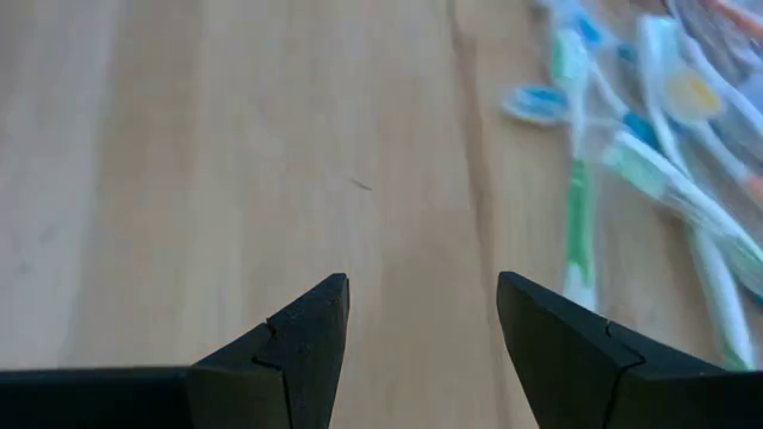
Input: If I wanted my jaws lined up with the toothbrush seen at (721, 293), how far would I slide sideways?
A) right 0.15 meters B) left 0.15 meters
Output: A
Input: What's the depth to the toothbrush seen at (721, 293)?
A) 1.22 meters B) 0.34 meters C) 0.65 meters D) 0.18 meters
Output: D
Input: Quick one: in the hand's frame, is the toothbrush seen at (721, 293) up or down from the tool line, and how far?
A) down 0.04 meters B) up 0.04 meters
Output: A
